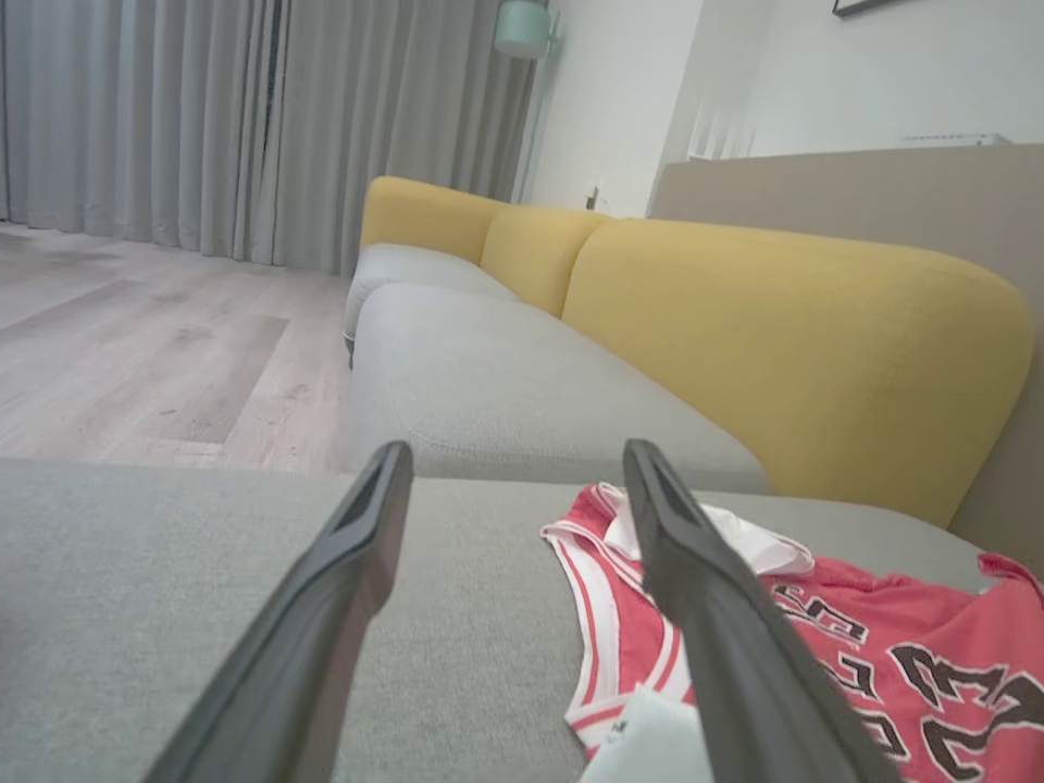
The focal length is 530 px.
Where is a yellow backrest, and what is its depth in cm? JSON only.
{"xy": [844, 346], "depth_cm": 73.2}
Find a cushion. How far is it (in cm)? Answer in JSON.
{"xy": [516, 404], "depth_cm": 70.2}
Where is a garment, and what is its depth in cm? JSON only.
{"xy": [974, 703], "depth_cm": 28.7}
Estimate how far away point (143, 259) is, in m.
2.649
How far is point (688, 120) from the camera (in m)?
1.776
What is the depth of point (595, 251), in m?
1.548
